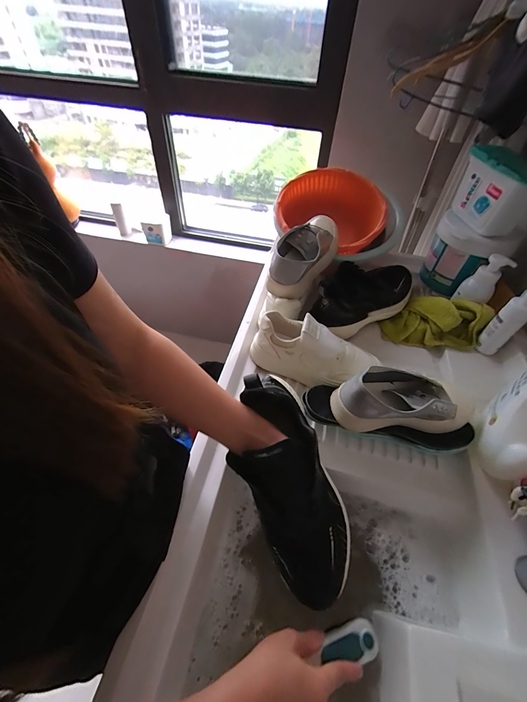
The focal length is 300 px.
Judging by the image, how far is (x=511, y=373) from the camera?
606mm

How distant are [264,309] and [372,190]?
44.2 cm

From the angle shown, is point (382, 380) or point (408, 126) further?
point (408, 126)

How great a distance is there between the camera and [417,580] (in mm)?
453

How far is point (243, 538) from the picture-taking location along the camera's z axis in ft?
1.590

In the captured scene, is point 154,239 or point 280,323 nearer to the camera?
point 280,323

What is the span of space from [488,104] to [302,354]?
2.129 ft

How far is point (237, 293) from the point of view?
1.629m

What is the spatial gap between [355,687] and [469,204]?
88.8 cm

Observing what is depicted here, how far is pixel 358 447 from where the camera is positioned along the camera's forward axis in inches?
20.87

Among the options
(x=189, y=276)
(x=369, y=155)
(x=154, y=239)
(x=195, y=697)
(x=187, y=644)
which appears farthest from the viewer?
(x=189, y=276)

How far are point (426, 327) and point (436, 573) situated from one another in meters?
0.474

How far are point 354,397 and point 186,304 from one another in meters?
1.593

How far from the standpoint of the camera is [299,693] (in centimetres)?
30.5

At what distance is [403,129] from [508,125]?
403mm

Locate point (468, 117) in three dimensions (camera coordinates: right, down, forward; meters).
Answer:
(0.482, -0.551, 0.704)

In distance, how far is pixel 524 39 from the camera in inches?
19.02

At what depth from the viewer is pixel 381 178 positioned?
3.921 ft

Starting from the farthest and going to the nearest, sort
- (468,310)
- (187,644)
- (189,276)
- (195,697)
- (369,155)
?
(189,276), (369,155), (468,310), (187,644), (195,697)

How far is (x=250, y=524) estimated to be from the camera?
0.495 m

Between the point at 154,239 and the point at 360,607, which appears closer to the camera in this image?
the point at 360,607

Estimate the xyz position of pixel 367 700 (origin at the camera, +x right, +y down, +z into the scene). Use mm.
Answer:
(127, 427, 365)

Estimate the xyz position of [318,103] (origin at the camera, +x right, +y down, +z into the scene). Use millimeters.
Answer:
(191, -859, 1033)
